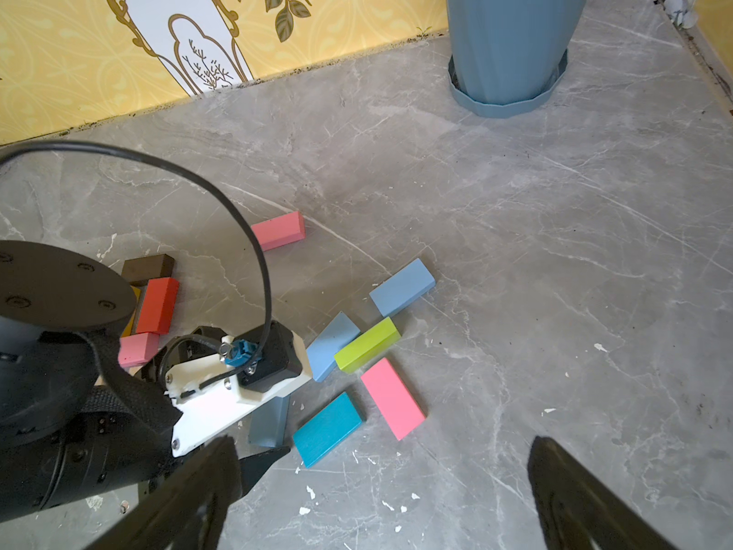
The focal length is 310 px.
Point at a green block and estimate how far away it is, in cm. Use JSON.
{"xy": [383, 334], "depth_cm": 27.5}
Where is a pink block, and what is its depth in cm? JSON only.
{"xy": [392, 397], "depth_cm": 27.0}
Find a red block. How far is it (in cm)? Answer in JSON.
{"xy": [156, 311], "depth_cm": 34.4}
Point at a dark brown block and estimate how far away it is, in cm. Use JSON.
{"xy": [144, 269], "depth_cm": 37.2}
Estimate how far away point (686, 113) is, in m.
0.333
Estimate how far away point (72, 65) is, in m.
0.483
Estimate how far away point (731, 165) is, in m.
0.304
